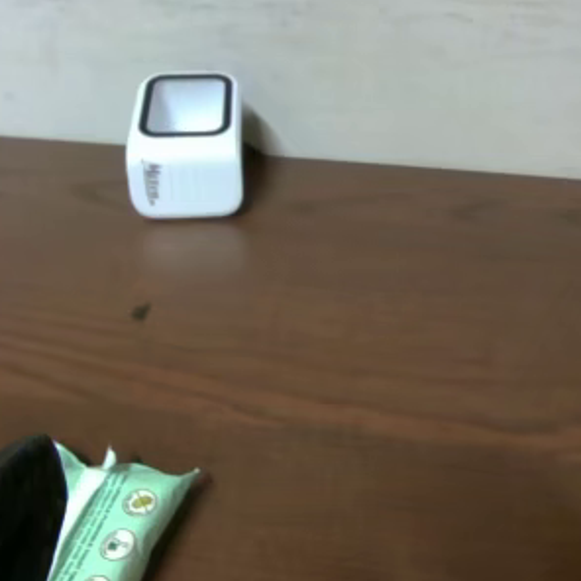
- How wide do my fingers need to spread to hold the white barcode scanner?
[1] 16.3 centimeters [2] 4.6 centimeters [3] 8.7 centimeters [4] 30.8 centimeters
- [3]
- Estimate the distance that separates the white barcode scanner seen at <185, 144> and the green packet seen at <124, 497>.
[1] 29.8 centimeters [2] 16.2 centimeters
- [1]
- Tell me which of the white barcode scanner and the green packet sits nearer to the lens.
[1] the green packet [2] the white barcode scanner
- [1]
